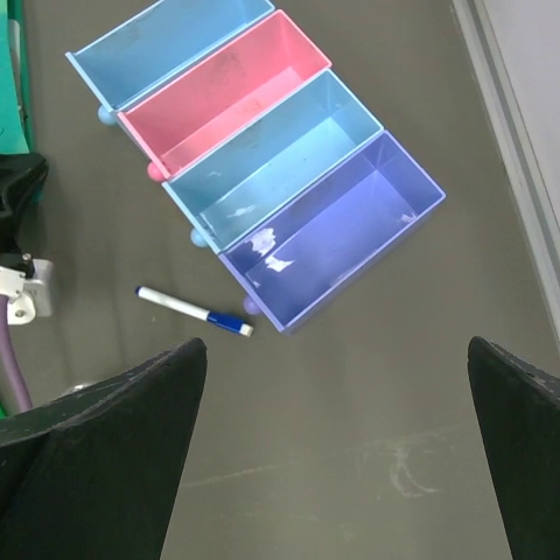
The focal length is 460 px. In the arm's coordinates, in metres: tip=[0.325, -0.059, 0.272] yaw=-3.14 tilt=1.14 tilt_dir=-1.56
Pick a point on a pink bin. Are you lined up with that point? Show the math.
Pink bin: pixel (247, 76)
Spot straight below the gripper: (341, 385)
Error right in the picture ≈ -0.093 m
Error up in the picture ≈ 0.283 m
Picture right, in the arm's axes = (cos(yaw), sin(yaw)) = (cos(-3.14), sin(-3.14)) = (-1.000, -0.002)
Picture up, in the arm's axes = (-sin(yaw), cos(yaw)) = (0.002, -1.000)
Move = error right * picture right + error up * picture up = -0.093 * (-1.000, -0.002) + 0.283 * (0.002, -1.000) = (0.094, -0.283) m
New position = tip + move = (0.325, -0.059) + (0.094, -0.283) = (0.419, -0.342) m
Distance to move = sqrt(0.094^2 + (-0.283)^2) = 0.298 m
Lined up (within 0.02 m)? 0.298 >= 0.02, so no
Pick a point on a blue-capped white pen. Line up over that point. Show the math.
Blue-capped white pen: pixel (232, 323)
Spot straight below the gripper: (341, 385)
Error right in the picture ≈ -0.095 m
Error up in the picture ≈ 0.051 m
Picture right, in the arm's axes = (cos(yaw), sin(yaw)) = (cos(-3.14), sin(-3.14)) = (-1.000, -0.002)
Picture up, in the arm's axes = (-sin(yaw), cos(yaw)) = (0.002, -1.000)
Move = error right * picture right + error up * picture up = -0.095 * (-1.000, -0.002) + 0.051 * (0.002, -1.000) = (0.095, -0.051) m
New position = tip + move = (0.325, -0.059) + (0.095, -0.051) = (0.420, -0.110) m
Distance to move = sqrt(0.095^2 + (-0.051)^2) = 0.108 m
Lined up before the move (within 0.02 m)? 0.108 >= 0.02, so no
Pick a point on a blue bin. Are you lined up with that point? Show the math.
Blue bin: pixel (252, 174)
Spot straight below the gripper: (341, 385)
Error right in the picture ≈ -0.087 m
Error up in the picture ≈ 0.194 m
Picture right, in the arm's axes = (cos(yaw), sin(yaw)) = (cos(-3.14), sin(-3.14)) = (-1.000, -0.002)
Picture up, in the arm's axes = (-sin(yaw), cos(yaw)) = (0.002, -1.000)
Move = error right * picture right + error up * picture up = -0.087 * (-1.000, -0.002) + 0.194 * (0.002, -1.000) = (0.087, -0.194) m
New position = tip + move = (0.325, -0.059) + (0.087, -0.194) = (0.412, -0.253) m
Distance to move = sqrt(0.087^2 + (-0.194)^2) = 0.213 m
Lined up (within 0.02 m)? 0.213 >= 0.02, so no
